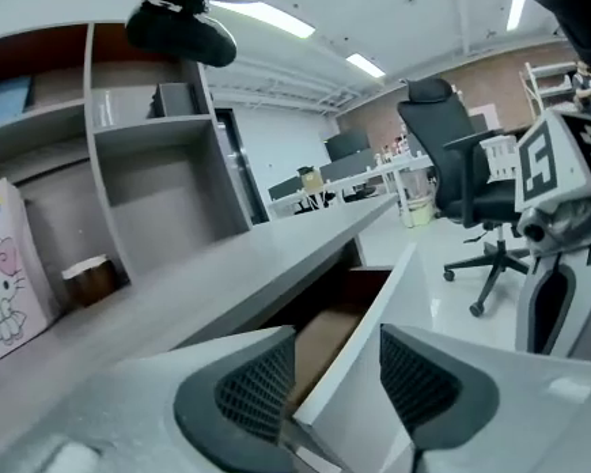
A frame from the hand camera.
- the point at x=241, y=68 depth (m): 2.42
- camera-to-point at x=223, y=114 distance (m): 3.33
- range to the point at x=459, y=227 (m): 1.59
